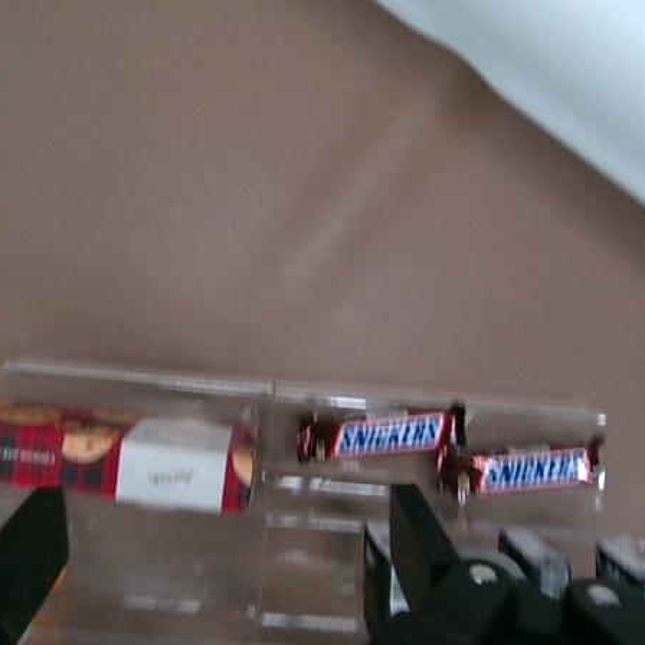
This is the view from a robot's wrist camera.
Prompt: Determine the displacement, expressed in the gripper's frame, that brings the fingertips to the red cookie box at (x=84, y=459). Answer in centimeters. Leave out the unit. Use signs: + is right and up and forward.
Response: (-11.8, -8.4, 21.4)

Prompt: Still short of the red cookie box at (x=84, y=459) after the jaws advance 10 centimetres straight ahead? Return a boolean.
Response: True

